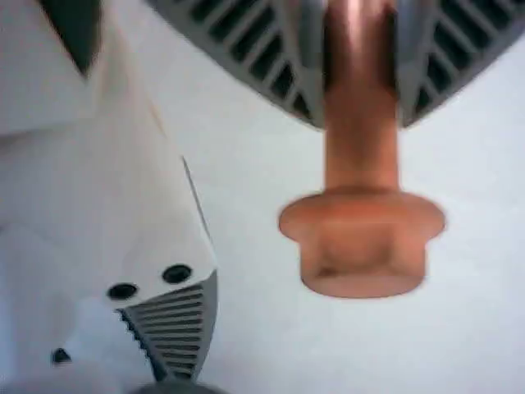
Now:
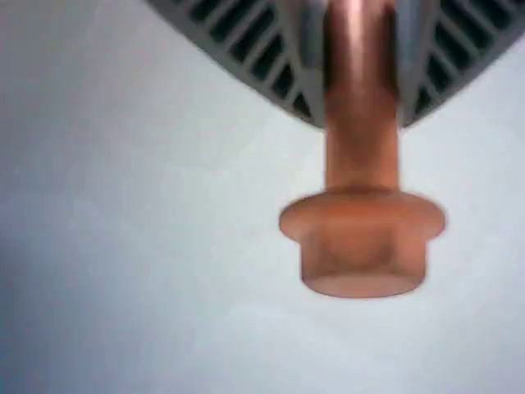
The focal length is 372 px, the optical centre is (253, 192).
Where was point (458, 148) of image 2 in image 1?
[412, 166]
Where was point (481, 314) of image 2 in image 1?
[446, 319]
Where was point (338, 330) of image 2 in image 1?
[316, 340]
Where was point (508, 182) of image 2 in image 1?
[458, 195]
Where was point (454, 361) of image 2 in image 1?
[426, 367]
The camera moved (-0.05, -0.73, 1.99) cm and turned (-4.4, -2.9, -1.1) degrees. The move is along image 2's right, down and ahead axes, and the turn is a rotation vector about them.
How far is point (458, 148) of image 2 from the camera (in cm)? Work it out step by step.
Same point in image 1: (412, 166)
Lens distortion: small
Without the rotation = (412, 166) rotated by (4.4, 2.9, 1.1) degrees = (437, 139)
Disparity in x = 437 - 458 = -21 px
Pixels from centre = 437 - 253 = 184 px
Depth = (focal length * move right - pixels from centre * move ahead) / disparity = (372 * (-0.05) - 184 * 1.99) / (-21) = (-18.6 - 366.16) / (-21) = -384.76 / (-21) = 18.3 cm
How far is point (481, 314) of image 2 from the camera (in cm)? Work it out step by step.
Same point in image 1: (446, 319)
Lens distortion: small
Without the rotation = (446, 319) rotated by (4.4, 2.9, 1.1) degrees = (463, 295)
Disparity in y = 295 - 314 = -19 px
Pixels from centre = 295 - 192 = 103 px
Depth = (focal length * move down - pixels from centre * move ahead) / disparity = (372 * (-0.73) - 103 * 1.99) / (-19) = (-271.56 - 204.97) / (-19) = -476.53 / (-19) = 25.1 cm
